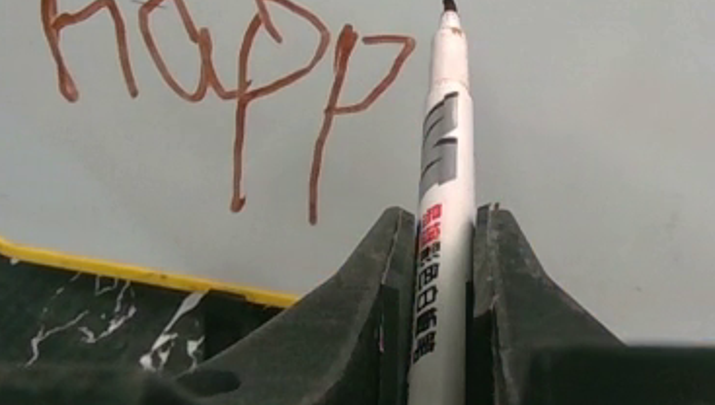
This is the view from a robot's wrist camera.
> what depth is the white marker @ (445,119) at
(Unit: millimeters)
153
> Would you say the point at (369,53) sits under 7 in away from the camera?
No.
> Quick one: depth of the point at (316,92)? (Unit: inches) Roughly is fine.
10
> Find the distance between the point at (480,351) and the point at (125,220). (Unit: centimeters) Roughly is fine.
22
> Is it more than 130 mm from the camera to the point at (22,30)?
Yes.
